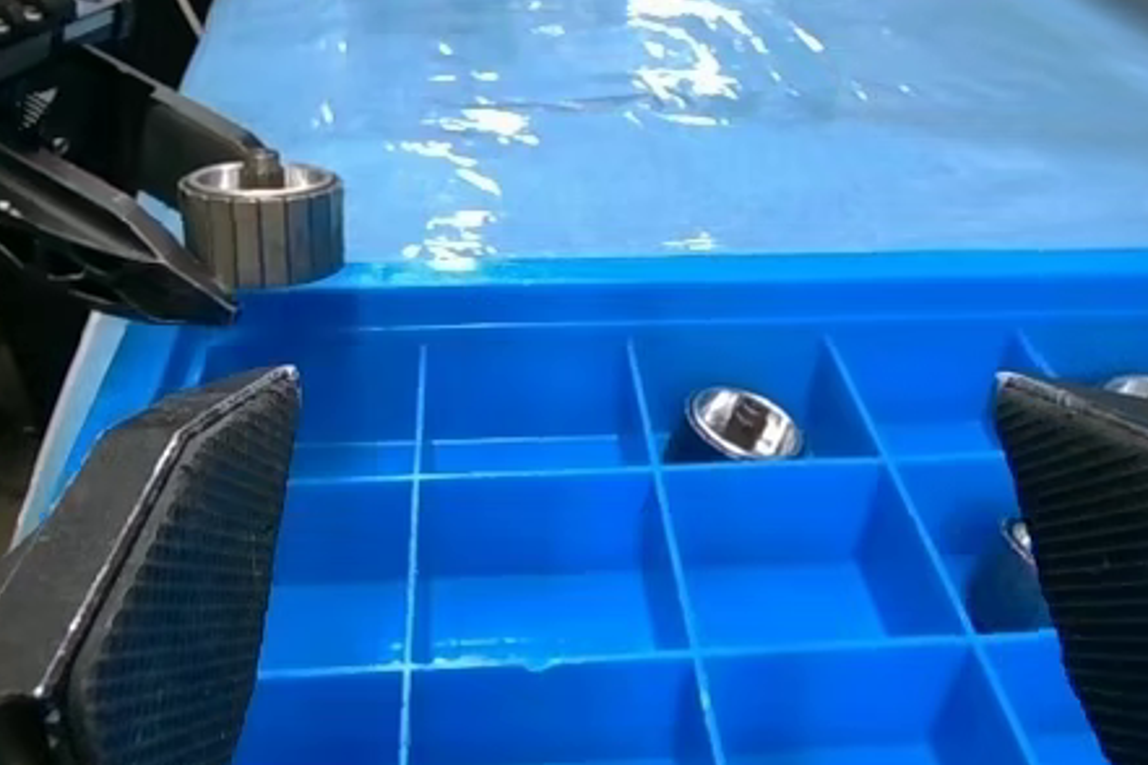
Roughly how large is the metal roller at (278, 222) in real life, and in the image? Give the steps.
Real size ≈ 3.2 cm
Edges: (186, 222), (342, 222)
Size in pixels = 342 − 186 = 156 px
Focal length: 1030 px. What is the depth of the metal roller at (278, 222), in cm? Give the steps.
Depth = focal length × real size ÷ size in pixels = 1030 × 3.2 ÷ 156 = 21.1 cm
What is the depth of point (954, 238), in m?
0.387
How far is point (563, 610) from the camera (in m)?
0.230
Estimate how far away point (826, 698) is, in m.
0.195
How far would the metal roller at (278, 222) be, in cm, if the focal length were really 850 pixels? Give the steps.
Depth = focal length × real size ÷ size in pixels = 850 × 3.2 ÷ 156 = 17.4 cm
